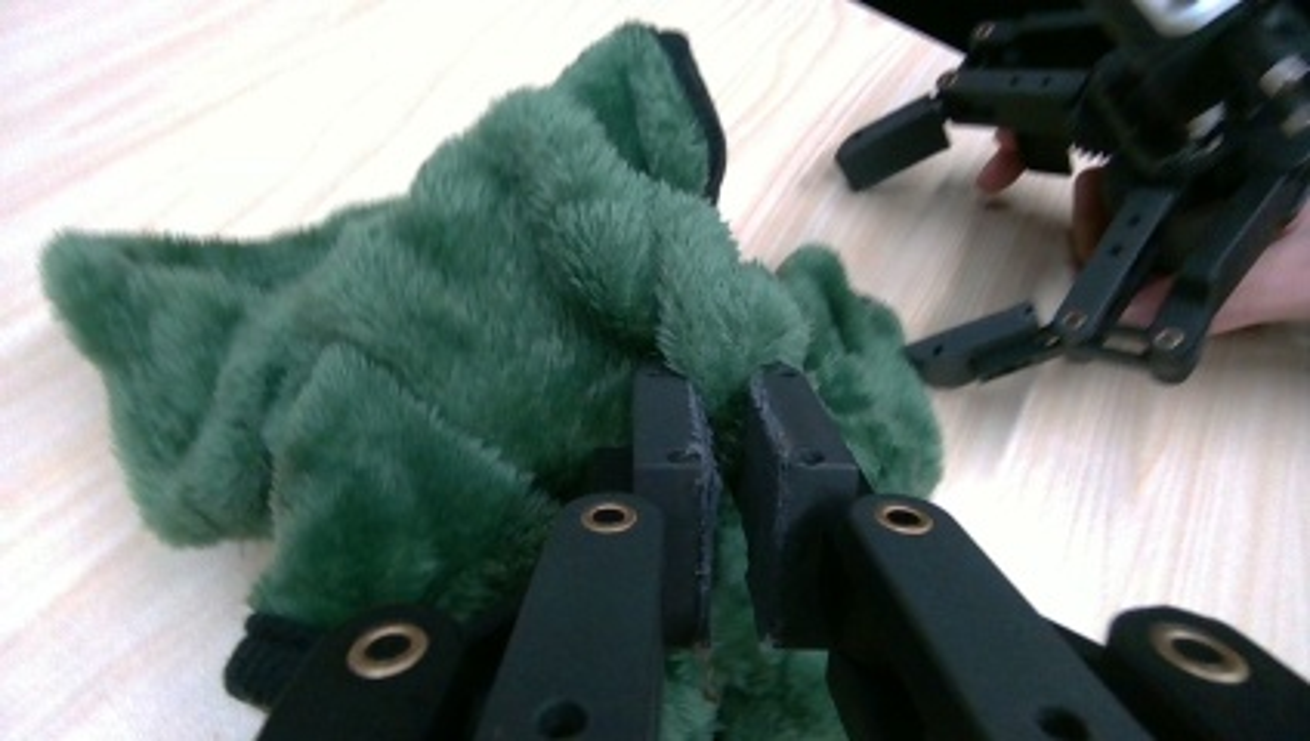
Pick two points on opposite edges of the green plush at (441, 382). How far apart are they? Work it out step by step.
True span ≈ 16.8 cm
Edges: (137, 496), (806, 247)
Span in the image = √((806 − 137)² + (496 − 247)²) = 714 px
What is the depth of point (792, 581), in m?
0.081
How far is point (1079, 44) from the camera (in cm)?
21.8
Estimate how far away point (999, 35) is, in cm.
23.9
